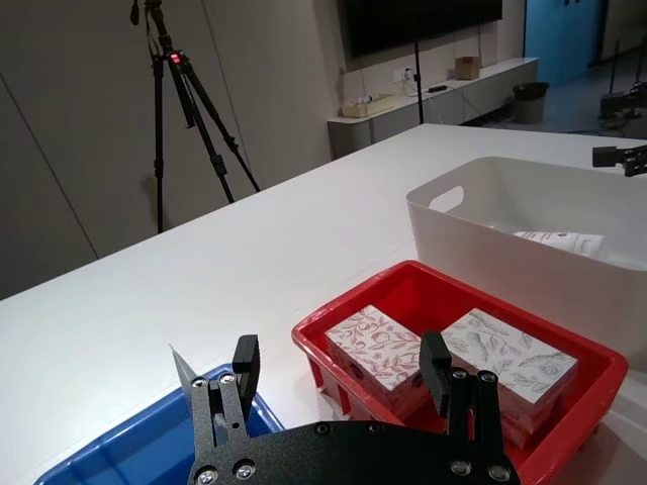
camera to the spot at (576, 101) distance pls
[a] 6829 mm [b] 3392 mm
b
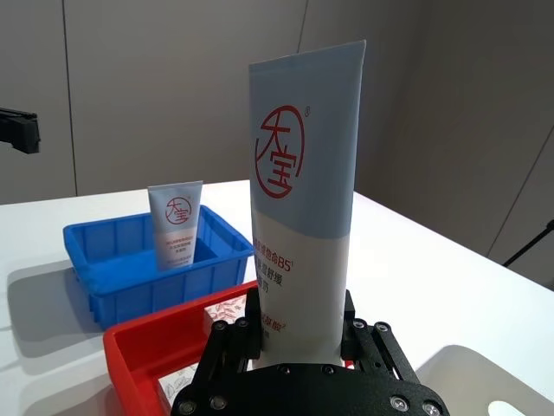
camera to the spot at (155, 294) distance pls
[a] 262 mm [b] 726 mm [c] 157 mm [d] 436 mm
d
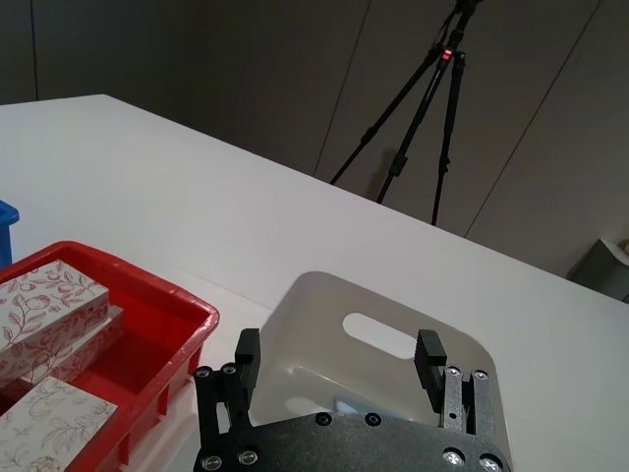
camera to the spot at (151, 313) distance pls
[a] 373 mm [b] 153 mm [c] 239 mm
a
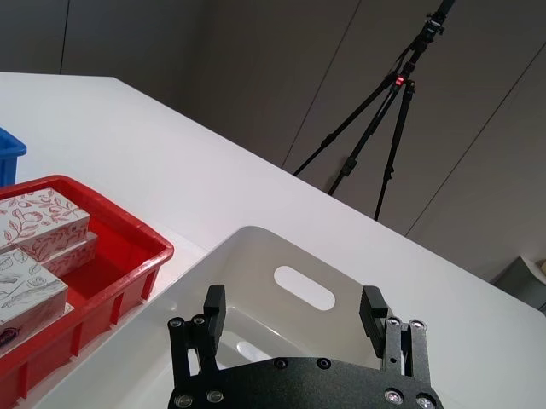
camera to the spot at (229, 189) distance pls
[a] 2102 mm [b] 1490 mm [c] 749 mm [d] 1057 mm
c
